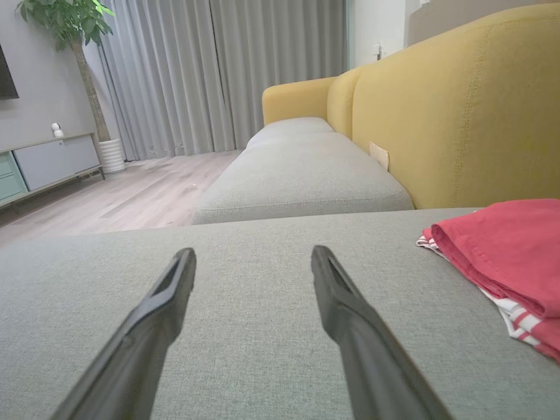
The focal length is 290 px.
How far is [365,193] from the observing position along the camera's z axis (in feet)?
2.281

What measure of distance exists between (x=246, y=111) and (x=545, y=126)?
11.477ft

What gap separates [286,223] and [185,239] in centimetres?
16.3

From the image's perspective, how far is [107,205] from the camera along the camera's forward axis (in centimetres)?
201.4

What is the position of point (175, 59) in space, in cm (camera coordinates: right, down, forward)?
(-128.7, -184.6, 353.3)

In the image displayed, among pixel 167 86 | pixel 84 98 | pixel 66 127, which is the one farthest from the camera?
pixel 167 86

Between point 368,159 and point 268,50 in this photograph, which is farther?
point 268,50

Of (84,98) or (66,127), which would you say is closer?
(66,127)

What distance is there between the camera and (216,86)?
3.621 meters

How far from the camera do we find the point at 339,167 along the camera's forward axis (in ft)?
2.807

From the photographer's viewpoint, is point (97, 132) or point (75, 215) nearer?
point (75, 215)

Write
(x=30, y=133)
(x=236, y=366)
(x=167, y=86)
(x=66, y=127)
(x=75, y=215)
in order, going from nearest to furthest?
(x=236, y=366) → (x=75, y=215) → (x=30, y=133) → (x=66, y=127) → (x=167, y=86)

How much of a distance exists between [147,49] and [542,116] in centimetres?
405.3

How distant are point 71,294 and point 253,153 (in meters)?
0.961

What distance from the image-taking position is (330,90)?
2567 mm

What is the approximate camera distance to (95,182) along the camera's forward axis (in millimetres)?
2832

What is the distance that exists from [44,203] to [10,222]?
0.431 meters

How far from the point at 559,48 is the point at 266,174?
2.004 ft

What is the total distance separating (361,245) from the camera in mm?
370

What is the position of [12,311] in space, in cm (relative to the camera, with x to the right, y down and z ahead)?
(-31.4, 11.8, 29.1)

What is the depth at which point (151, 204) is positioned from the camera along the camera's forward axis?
6.325 feet

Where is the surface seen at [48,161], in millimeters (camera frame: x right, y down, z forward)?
(-1920, -414, 2202)

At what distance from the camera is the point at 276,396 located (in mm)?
193
